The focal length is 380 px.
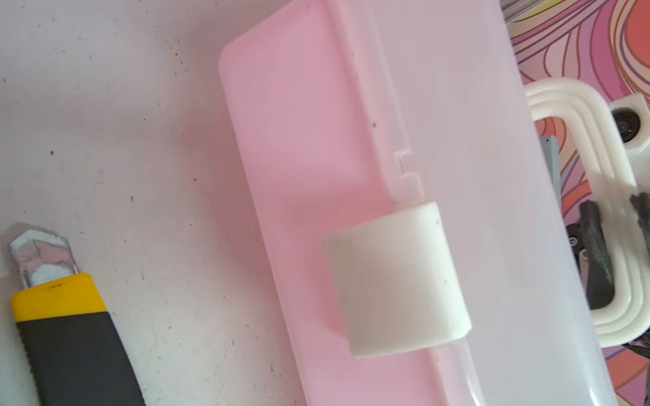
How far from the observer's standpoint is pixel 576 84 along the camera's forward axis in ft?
0.587

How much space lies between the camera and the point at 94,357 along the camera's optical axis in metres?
0.170

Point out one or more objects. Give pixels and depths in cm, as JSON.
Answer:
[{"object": "white latch", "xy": [395, 281], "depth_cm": 12.5}]

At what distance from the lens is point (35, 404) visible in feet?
0.544

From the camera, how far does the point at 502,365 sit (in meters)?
0.127

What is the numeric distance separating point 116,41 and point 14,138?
0.073 m

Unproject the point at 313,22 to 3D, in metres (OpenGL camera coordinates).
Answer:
(-0.004, 0.067, -0.156)

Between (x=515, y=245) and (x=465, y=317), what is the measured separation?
3.3cm

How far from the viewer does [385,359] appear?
0.141 meters

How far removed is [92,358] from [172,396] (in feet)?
0.152

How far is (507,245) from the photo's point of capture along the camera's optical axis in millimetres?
131

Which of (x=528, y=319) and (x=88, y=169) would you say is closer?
(x=528, y=319)

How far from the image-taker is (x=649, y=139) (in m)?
0.217

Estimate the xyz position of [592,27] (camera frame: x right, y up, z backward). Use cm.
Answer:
(47.4, 28.8, -63.8)

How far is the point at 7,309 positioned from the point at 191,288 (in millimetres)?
75

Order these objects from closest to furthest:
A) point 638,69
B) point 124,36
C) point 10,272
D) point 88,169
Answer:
point 10,272
point 88,169
point 124,36
point 638,69

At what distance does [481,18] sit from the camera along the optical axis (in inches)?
5.58

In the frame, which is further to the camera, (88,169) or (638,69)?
(638,69)
